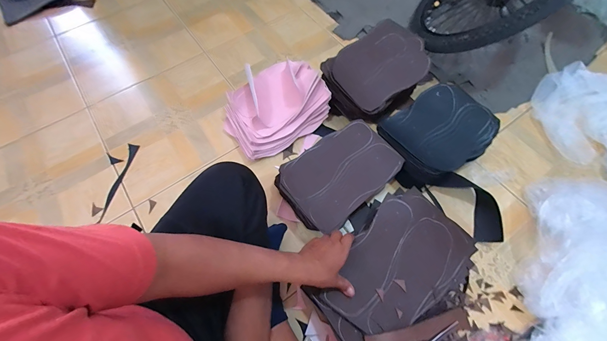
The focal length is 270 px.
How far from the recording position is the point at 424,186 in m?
0.687

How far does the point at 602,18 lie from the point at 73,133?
1.720 m

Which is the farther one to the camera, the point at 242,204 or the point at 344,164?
the point at 344,164

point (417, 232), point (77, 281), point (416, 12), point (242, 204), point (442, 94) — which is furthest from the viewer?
point (416, 12)

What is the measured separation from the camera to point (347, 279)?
1.743 feet

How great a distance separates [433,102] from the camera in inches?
27.65

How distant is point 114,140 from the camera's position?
2.516 feet

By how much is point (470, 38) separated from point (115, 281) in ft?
2.886

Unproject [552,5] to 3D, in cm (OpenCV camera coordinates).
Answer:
(55.4, -36.7, 60.0)

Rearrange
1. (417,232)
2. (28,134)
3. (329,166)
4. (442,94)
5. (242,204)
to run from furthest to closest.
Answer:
(28,134) > (442,94) > (329,166) > (417,232) > (242,204)

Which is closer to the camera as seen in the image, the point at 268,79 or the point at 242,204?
the point at 242,204

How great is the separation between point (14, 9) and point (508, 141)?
5.929ft

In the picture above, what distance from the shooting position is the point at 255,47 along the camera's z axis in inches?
36.01

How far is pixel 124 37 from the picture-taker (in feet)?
3.178

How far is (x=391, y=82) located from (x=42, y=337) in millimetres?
762

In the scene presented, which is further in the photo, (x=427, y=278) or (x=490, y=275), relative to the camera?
(x=490, y=275)

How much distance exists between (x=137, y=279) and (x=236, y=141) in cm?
50.8

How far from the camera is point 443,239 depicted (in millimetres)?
552

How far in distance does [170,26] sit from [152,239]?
3.197 ft

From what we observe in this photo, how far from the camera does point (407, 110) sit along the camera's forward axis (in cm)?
70.1

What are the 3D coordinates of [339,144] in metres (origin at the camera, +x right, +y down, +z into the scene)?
(0.087, -0.064, 0.659)

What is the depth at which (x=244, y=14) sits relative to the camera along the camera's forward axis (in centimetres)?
100.8

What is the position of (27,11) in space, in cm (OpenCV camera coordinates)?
(-107.6, -61.9, 104.9)
